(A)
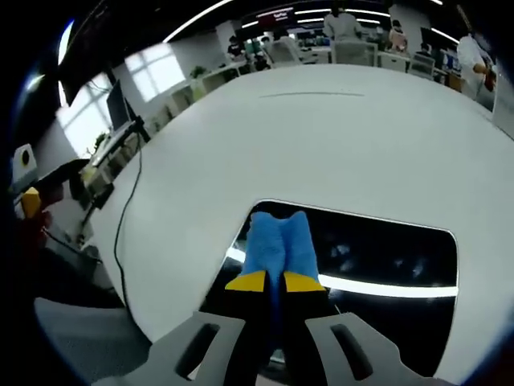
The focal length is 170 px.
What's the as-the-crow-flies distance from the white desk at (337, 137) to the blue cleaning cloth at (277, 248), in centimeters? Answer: 20.4cm
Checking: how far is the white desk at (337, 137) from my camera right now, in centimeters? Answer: 23.4cm
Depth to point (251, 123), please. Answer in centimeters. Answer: 33.7cm
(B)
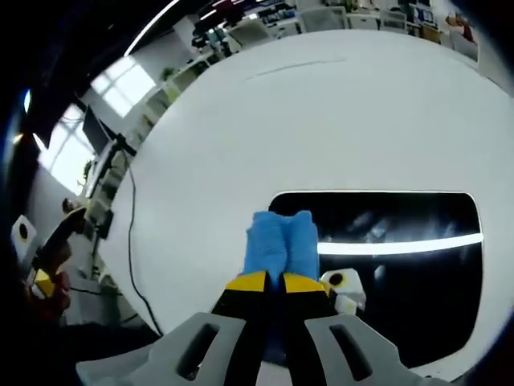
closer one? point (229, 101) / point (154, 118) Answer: Point (229, 101)
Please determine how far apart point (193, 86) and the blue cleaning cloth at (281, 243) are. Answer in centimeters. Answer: 89.9cm
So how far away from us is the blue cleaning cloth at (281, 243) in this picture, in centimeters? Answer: 11.3cm
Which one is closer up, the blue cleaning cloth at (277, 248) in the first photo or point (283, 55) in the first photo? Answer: The blue cleaning cloth at (277, 248) in the first photo
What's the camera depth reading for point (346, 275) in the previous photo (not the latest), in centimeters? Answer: 11.4cm
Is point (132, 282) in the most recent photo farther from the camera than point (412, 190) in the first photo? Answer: Yes
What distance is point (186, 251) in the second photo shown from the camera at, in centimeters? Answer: 18.2cm
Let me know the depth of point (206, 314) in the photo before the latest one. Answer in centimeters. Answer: 5.9cm
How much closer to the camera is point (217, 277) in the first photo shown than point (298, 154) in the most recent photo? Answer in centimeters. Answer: 4.6cm
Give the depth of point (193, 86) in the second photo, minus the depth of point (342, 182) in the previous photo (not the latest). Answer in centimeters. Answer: 49.3cm
